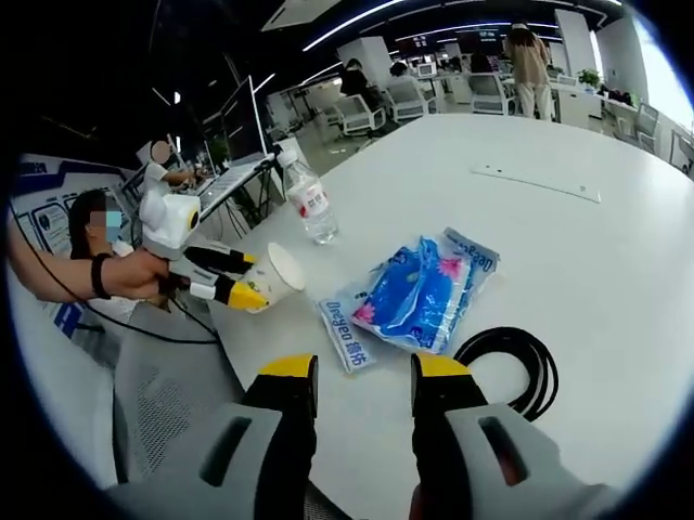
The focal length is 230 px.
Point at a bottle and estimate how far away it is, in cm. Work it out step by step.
Location: (305, 192)
Edge pixels: (293, 203), (322, 188)
Size in the image = sqrt((322 - 293)^2 + (203 - 188)^2) = 33 px
Physical size: about 5.2 cm
Depth = focal length * physical size / size in the image = 230 * 5.2 / 33 = 36.2 cm
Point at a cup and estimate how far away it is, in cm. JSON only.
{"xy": [275, 276], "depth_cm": 25.3}
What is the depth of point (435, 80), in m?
2.73
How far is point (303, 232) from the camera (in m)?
0.47
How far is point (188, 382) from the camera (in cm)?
20.8
